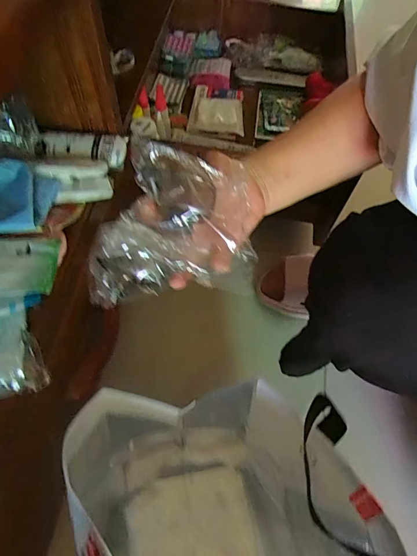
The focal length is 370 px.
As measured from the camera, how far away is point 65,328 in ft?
1.30

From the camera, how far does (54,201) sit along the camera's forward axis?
0.40 metres

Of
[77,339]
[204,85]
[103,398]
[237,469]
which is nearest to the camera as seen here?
[103,398]

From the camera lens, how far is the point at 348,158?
1.130 feet

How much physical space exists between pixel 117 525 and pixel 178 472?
91mm

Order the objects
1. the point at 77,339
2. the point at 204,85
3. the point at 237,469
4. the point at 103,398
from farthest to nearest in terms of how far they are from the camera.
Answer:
the point at 204,85
the point at 237,469
the point at 77,339
the point at 103,398

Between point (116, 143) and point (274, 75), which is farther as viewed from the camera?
point (274, 75)

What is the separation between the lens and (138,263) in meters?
0.23

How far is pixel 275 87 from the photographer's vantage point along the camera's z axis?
0.76 metres

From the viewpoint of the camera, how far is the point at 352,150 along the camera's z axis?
1.116ft

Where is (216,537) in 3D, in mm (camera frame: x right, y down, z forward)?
(10, 317, 450)

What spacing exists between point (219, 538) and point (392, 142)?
18.78 inches

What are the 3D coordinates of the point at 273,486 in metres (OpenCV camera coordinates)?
(0.075, 0.242, 0.427)

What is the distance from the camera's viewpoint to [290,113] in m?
0.68

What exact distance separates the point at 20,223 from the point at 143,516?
0.37m

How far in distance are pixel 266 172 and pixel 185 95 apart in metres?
0.51

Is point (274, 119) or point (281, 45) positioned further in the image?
point (281, 45)

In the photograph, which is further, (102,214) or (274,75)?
(274,75)

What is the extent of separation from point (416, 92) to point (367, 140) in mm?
98

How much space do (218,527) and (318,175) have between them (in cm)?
43.1

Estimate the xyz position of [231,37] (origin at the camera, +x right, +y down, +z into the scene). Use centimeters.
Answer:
(5.0, -52.7, 80.7)

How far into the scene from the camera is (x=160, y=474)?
47.6 centimetres

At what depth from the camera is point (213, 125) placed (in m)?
0.68
